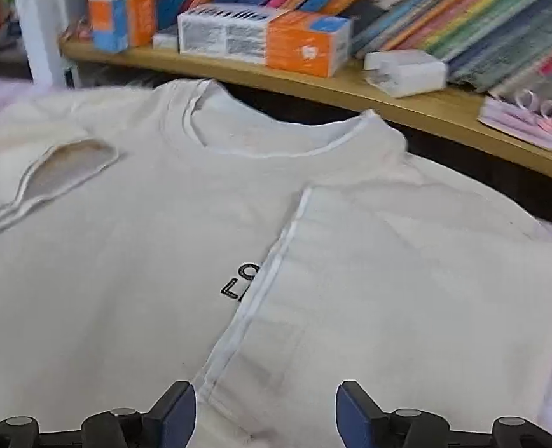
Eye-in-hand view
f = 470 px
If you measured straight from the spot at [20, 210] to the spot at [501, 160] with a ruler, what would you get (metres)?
Around 0.353m.

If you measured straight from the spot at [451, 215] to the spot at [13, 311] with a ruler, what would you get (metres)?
Around 0.274m.

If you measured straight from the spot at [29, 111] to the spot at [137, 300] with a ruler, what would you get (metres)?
Around 0.294m.

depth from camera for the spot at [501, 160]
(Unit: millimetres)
I'd say 331mm.

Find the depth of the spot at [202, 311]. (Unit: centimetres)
23.5cm, roughly.

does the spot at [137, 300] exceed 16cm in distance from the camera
Yes

